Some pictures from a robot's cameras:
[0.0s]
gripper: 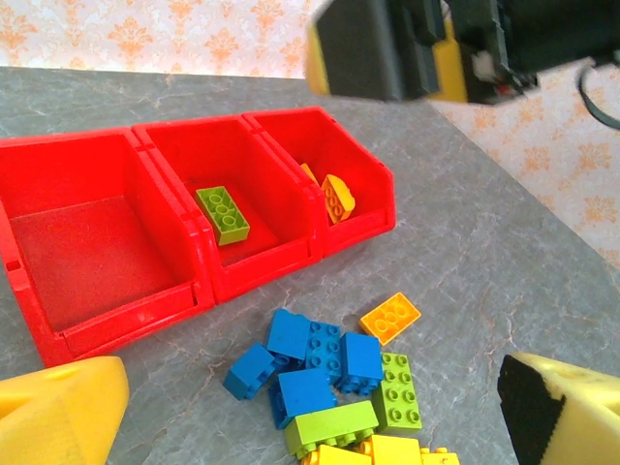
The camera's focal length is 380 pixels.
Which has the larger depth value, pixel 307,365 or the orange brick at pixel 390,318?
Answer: the orange brick at pixel 390,318
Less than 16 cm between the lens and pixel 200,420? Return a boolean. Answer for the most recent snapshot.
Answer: false
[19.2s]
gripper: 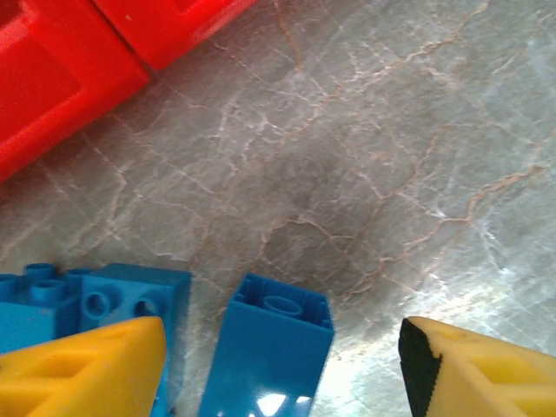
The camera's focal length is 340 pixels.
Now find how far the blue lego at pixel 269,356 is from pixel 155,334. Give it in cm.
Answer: 3.2 cm
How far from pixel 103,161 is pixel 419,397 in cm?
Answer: 12.7 cm
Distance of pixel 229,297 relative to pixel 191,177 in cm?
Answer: 4.7 cm
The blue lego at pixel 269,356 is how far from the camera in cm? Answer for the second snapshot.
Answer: 9.5 cm
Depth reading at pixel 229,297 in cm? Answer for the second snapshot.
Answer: 12.9 cm
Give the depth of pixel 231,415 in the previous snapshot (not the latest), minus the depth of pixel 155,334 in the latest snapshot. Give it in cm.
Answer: 19.5 cm
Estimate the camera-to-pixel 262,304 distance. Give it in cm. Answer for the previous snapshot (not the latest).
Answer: 36.0 cm
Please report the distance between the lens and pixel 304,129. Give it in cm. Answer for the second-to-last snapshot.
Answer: 49.0 cm
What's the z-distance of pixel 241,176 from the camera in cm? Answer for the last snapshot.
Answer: 12.6 cm
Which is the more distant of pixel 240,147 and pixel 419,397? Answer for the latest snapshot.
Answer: pixel 240,147
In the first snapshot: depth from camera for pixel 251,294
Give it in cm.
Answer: 36.3 cm
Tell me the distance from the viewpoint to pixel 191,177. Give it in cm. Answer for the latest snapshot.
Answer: 12.7 cm
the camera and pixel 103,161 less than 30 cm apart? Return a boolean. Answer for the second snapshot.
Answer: true
